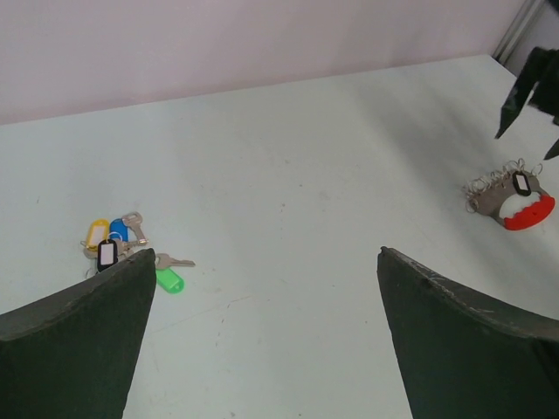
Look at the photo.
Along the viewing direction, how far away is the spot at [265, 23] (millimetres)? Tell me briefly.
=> Depth: 613 mm.
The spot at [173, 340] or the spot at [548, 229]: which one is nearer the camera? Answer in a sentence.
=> The spot at [173, 340] is closest.
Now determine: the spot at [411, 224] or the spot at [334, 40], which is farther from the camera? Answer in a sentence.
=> My answer is the spot at [334, 40].
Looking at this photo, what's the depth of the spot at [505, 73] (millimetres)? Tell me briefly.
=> Depth: 818 mm.
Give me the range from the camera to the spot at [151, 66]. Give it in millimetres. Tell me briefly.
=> 596 mm or so.
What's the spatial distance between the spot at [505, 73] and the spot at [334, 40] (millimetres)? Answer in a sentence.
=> That's roughly 410 mm.
